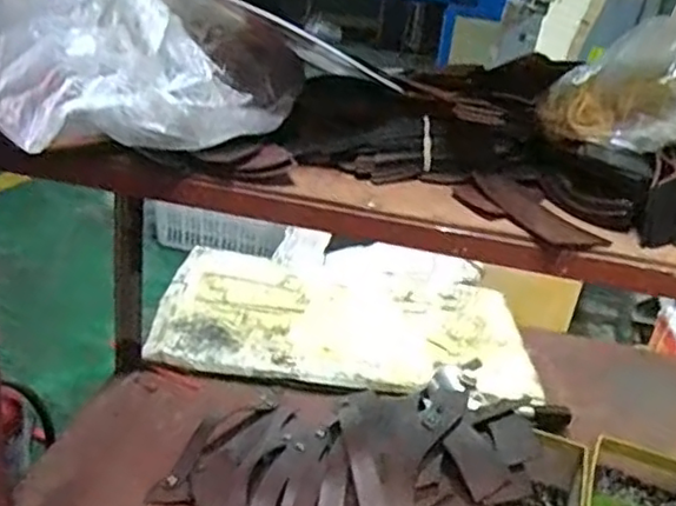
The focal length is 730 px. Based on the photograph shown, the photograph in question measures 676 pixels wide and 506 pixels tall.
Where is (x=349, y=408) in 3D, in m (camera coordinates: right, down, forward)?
(0.012, 0.167, 0.772)

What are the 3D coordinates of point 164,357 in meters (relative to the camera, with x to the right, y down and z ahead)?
(-0.232, 0.140, 0.963)

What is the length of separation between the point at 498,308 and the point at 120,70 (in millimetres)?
846

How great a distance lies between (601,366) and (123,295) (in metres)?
0.693

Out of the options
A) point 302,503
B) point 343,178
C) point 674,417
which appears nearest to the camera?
point 343,178

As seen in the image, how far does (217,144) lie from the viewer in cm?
51.8

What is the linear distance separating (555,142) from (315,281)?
2.296ft

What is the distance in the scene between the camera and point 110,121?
478mm

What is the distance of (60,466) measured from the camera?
30.50 inches

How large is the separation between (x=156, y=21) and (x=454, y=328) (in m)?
0.750

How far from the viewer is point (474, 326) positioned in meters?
1.130

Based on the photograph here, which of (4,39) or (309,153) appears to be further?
(309,153)

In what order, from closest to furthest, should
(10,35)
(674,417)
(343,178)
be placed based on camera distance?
(10,35), (343,178), (674,417)

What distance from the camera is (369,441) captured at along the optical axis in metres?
0.712

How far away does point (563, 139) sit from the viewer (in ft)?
1.758

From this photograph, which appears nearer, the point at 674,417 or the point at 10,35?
the point at 10,35

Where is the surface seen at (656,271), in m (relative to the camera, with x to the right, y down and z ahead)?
(0.213, 0.013, 0.491)

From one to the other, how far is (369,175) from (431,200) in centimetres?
5.4

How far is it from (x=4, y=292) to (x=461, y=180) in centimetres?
127.3

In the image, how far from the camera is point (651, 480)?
0.823 meters

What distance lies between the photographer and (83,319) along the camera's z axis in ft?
5.274

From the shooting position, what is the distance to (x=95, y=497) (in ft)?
2.463

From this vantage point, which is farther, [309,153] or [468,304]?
[468,304]
